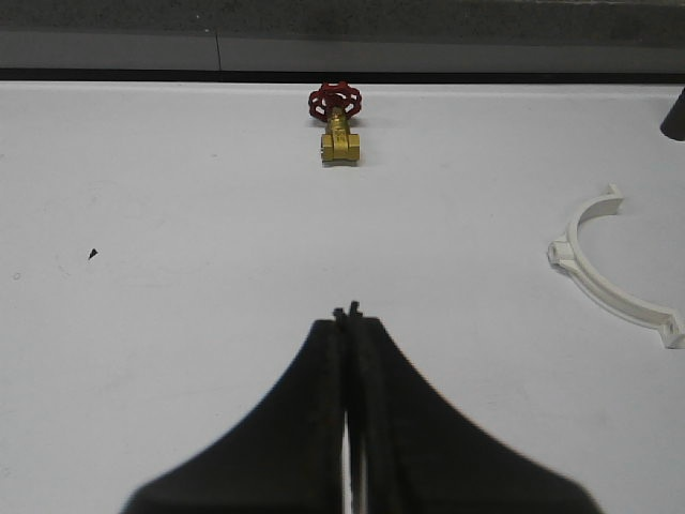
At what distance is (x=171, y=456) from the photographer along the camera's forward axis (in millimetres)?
309

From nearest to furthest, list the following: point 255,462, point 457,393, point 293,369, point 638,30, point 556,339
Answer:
1. point 255,462
2. point 293,369
3. point 457,393
4. point 556,339
5. point 638,30

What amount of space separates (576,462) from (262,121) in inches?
15.31

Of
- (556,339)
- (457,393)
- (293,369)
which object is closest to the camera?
(293,369)

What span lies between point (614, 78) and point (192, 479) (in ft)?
2.18

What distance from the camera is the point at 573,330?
1.250 ft

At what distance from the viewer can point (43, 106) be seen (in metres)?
0.52

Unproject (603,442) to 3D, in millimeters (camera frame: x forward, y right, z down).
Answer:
(328, 161, 130)

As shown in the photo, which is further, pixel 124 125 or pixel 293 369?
pixel 124 125

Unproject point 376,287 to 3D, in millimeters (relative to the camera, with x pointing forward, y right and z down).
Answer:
(397, 25, 41)

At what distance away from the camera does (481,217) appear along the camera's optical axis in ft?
1.48

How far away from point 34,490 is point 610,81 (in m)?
0.65

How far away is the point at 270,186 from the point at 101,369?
19.9 centimetres

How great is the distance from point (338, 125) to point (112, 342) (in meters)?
0.26

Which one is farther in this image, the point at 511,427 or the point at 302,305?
the point at 302,305

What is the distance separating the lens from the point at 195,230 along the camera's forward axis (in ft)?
1.39

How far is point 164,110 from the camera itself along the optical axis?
0.52m

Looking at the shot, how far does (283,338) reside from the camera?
0.36 metres

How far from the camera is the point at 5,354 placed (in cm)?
34.4

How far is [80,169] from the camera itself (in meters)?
0.46

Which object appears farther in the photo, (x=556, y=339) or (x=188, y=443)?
(x=556, y=339)

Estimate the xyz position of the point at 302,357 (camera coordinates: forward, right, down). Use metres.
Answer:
(0.104, -0.008, 0.024)

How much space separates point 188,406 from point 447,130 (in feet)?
1.16
